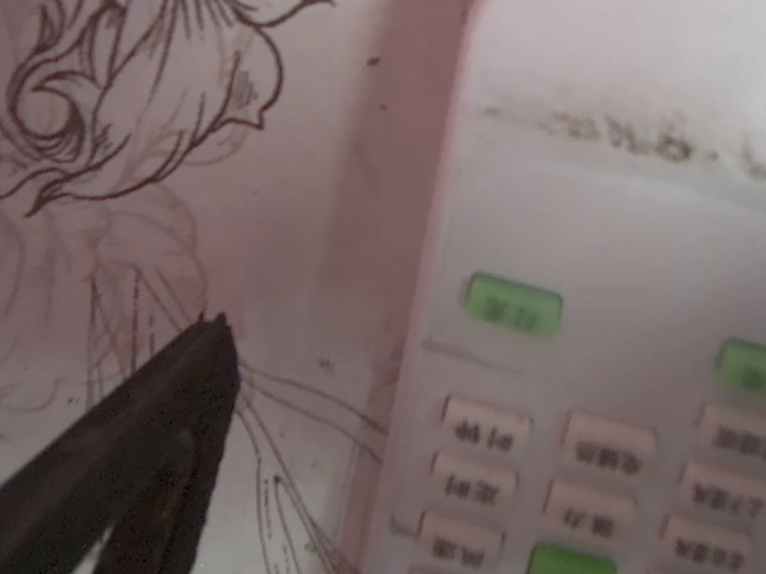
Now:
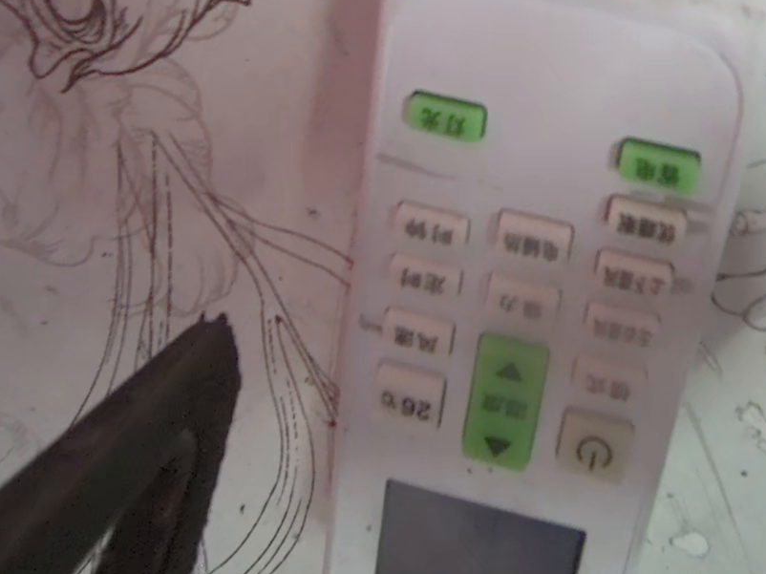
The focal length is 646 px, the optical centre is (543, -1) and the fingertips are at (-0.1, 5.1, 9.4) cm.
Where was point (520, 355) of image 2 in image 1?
[581, 573]
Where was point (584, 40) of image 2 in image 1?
[689, 229]
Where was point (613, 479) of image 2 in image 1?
out of view
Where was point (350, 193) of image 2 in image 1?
[371, 347]
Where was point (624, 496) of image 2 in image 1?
out of view
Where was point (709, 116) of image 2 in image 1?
out of view
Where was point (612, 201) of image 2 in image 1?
[707, 407]
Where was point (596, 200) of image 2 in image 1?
[687, 405]
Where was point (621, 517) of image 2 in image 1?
out of view
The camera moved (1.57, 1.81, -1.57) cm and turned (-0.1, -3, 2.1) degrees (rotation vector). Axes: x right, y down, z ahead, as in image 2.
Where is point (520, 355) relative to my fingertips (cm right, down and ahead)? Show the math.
Match in image 1: (581, 573)
Lens distortion: small
Corrected for the turn = (581, 573) rotated by (0.1, 3, -2.1) degrees = (636, 572)
Shift in y = 572 - 355 = 217 px
Pixels from centre = 572 - (-1) = 573 px
Depth = (focal length * move down - pixels from centre * move ahead) / shift = (646 * 1.81 - 573 * (-1.57)) / 217 = (1169.26 - (-899.61)) / 217 = 2068.87 / 217 = 9.5 cm
Right of the camera ~ -0.3 cm
Down from the camera ~ 4.9 cm
Offset = (right, down, depth) - fingertips = (-0.3, 4.9, 9.5) - (-0.1, 5.1, 9.4) = (-0.2, -0.2, 0.1) cm
Between the fingers? yes
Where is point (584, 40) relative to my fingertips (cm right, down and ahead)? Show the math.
Match in image 1: (689, 229)
Lens distortion: small
Corrected for the turn = (689, 229) rotated by (0.1, 3, -2.1) degrees = (733, 225)
Shift in y = 225 - 40 = 185 px
Pixels from centre = 225 - (-1) = 226 px
Depth = (focal length * move down - pixels from centre * move ahead) / shift = (646 * 1.81 - 226 * (-1.57)) / 185 = (1169.26 - (-354.82)) / 185 = 1524.08 / 185 = 8.2 cm
Right of the camera = (x - centre x) * depth / focal length = (584 - 543) * 8.2 / 646 = 0.5 cm
Down from the camera = (y - centre y) * depth / focal length = (40 - (-1)) * 8.2 / 646 = 0.5 cm
Offset = (right, down, depth) - fingertips = (0.5, 0.5, 8.2) - (-0.1, 5.1, 9.4) = (0.6, -4.6, -1.2) cm
Between the fingers? no
